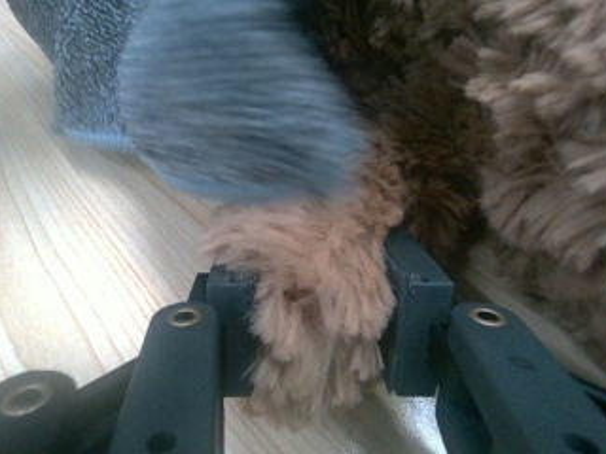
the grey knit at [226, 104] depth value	3 in
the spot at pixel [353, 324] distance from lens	3 in
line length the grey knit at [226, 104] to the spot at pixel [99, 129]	4 in
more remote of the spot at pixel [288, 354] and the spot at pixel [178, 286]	the spot at pixel [178, 286]
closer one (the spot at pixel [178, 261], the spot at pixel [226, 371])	the spot at pixel [226, 371]
